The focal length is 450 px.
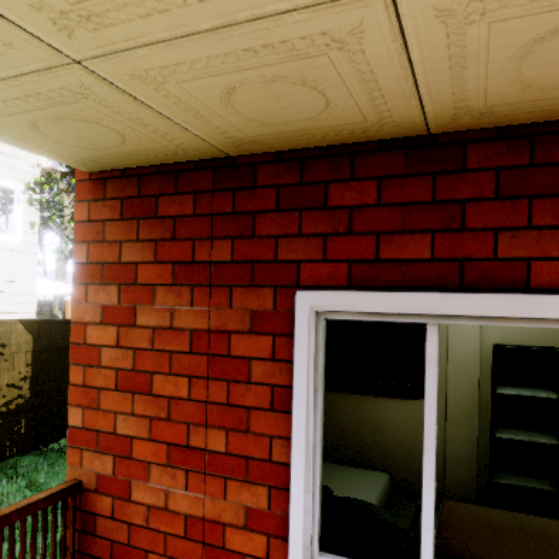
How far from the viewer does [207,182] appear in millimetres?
2471

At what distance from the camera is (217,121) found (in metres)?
1.96

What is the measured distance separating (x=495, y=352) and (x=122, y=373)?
3269 mm

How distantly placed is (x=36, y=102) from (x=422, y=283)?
1747 mm

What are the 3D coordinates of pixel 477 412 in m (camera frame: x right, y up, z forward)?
(1.99, -1.34, 4.46)

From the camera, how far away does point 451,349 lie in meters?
4.60

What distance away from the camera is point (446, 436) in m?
4.57

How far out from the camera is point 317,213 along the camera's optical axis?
87.1 inches

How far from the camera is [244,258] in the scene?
2.36 meters

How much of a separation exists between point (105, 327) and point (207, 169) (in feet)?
3.64

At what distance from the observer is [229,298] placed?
7.81 feet

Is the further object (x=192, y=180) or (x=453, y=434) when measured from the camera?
(x=453, y=434)

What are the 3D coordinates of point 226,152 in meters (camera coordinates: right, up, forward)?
(-0.27, 0.64, 2.36)

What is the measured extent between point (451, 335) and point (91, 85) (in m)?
4.03

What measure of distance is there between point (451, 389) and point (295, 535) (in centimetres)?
297

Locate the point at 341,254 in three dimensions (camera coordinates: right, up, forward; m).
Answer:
(0.29, 0.11, 2.15)

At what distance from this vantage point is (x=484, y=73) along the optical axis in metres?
1.48

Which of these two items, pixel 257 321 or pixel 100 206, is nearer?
pixel 257 321

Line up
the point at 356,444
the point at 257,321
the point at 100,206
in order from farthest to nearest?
the point at 356,444 > the point at 100,206 > the point at 257,321

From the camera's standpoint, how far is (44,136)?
7.28 ft

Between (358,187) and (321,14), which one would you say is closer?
(321,14)

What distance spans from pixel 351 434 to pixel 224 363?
311 centimetres

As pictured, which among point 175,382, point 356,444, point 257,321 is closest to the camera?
point 257,321
